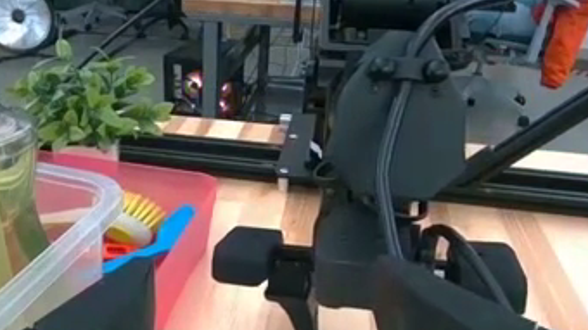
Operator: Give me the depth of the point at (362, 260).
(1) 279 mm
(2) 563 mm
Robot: (1)
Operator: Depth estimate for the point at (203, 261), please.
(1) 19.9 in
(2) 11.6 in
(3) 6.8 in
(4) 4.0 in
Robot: (1)
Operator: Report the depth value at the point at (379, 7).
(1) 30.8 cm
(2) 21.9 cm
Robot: (1)
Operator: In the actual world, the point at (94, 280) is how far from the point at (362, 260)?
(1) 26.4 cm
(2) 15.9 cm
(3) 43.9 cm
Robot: (2)
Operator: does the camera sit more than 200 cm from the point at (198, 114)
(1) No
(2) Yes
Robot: (2)
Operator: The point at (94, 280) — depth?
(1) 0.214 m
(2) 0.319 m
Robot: (2)
